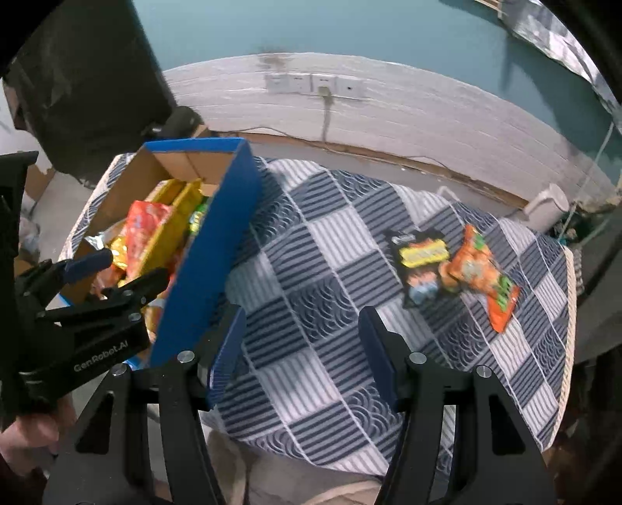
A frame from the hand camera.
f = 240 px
<question>Pixel (404, 96) is how far from the camera? In millimeters, please. No need to be exact. Answer in a sentence.</question>
<answer>Pixel (404, 96) appears at a camera distance of 597 mm.</answer>
<question>Camera distance of pixel (215, 421)? In millimeters, please. No need to be exact. Answer in a sentence.</question>
<answer>The range from the camera to pixel (215, 421) is 230 mm.</answer>
<question>Which one is deeper in the image, pixel (367, 85) or the checked cloth near (311, 248)? Answer in a sentence.</question>
<answer>Of the checked cloth near (311, 248) and pixel (367, 85), the one farther from the camera is pixel (367, 85).</answer>
<question>Which object has the greater depth, pixel (400, 147) or pixel (197, 124)? Answer in a sentence.</question>
<answer>In this photo, of pixel (400, 147) and pixel (197, 124), the more distant one is pixel (197, 124).</answer>
<question>Calculate the distance from pixel (215, 421) to the checked cloth near (311, 248). In millimeters, please. No need to be exact. Answer in a sentence.</question>
<answer>The straight-line distance between pixel (215, 421) and the checked cloth near (311, 248) is 262 mm.</answer>
<question>For pixel (394, 76) and pixel (355, 362), whose distance to the camera is larger? Answer in a sentence.</question>
<answer>Of the two, pixel (394, 76) and pixel (355, 362), the farther is pixel (394, 76).</answer>
<question>Tell me how far it is between pixel (404, 96) and pixel (197, 124). In millimeters, please. No need to be exact. Answer in a sentence.</question>
<answer>The actual distance between pixel (404, 96) and pixel (197, 124) is close to 892 mm.</answer>
